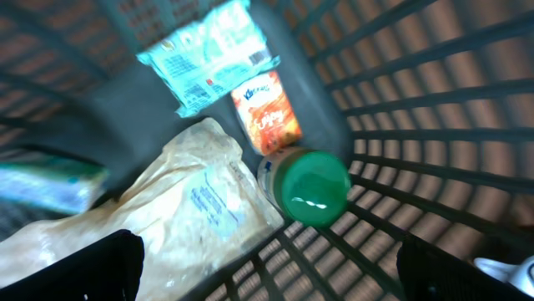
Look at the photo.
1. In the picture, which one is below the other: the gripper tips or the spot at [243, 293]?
The spot at [243, 293].
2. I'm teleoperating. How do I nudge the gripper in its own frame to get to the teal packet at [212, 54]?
0.054 m left / 0.040 m up / 0.207 m forward.
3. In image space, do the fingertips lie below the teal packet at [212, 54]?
Yes.
